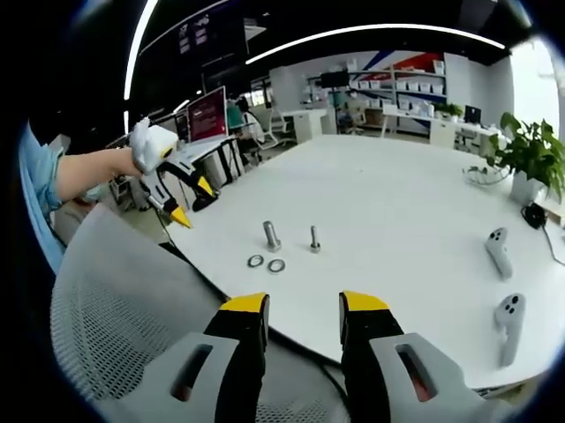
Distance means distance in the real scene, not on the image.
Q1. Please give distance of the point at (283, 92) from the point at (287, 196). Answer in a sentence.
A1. The Euclidean distance from the point at (283, 92) to the point at (287, 196) measures 21.3 feet.

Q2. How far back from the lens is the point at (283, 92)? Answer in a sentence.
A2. From where the picture was taken, the point at (283, 92) is about 18.3 feet away.

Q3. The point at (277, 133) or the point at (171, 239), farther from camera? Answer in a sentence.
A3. Depth comparison of the point at (277, 133) and the point at (171, 239): the farther is the point at (277, 133).

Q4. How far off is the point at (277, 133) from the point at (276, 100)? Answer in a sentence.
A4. The real-world distance between the point at (276, 100) and the point at (277, 133) is approximately 6.8 feet.

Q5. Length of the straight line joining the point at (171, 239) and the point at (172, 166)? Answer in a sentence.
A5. The straight-line distance between the point at (171, 239) and the point at (172, 166) is 1.0 feet.

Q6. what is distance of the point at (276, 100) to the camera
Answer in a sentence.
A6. In this image, the depth of the point at (276, 100) is roughly 18.7 feet.

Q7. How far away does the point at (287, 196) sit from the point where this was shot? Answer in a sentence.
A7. Relative to the camera, the point at (287, 196) sits at a depth of 1.9 feet.

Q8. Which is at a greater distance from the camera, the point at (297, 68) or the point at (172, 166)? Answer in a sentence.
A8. Out of the point at (297, 68) and the point at (172, 166), the one further from the camera is the point at (297, 68).

